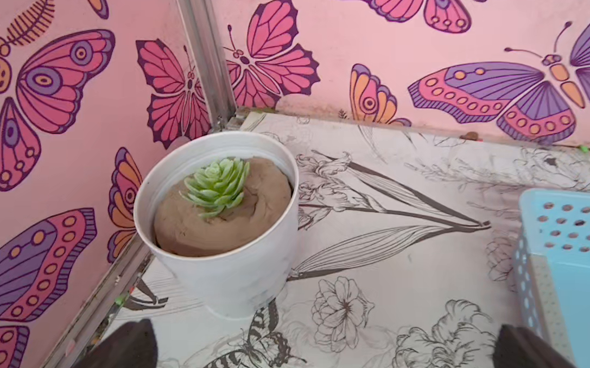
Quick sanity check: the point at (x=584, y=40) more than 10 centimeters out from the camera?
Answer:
Yes
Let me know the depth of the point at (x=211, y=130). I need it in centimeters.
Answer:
62.6 centimeters
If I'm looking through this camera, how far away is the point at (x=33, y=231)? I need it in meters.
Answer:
0.366 meters
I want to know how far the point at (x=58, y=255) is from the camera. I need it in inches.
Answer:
15.7 inches
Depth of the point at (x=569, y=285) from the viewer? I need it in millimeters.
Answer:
323 millimeters
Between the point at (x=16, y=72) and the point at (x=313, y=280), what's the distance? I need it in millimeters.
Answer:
310 millimeters
